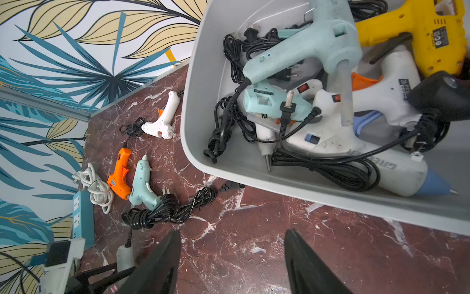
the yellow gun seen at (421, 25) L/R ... Right.
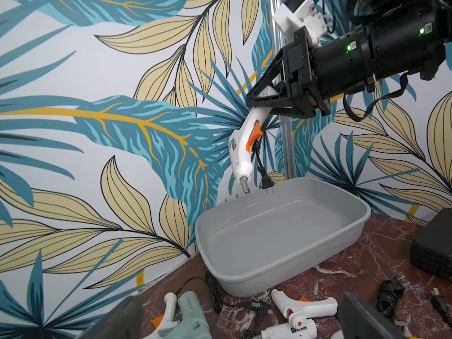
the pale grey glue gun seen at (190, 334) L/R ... Left.
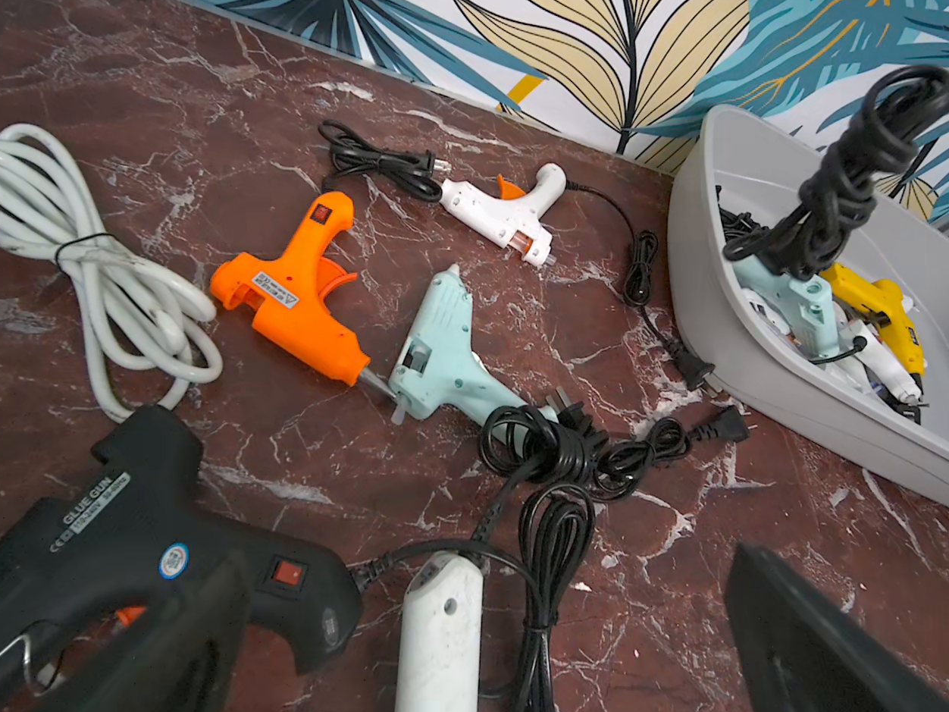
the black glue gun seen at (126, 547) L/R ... Left.
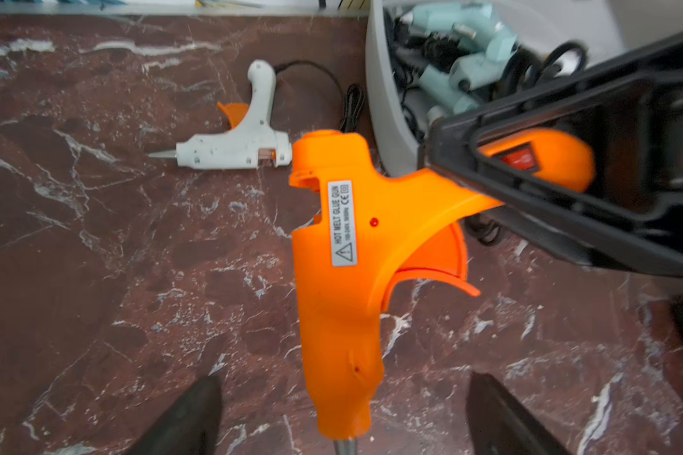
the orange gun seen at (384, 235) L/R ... Right.
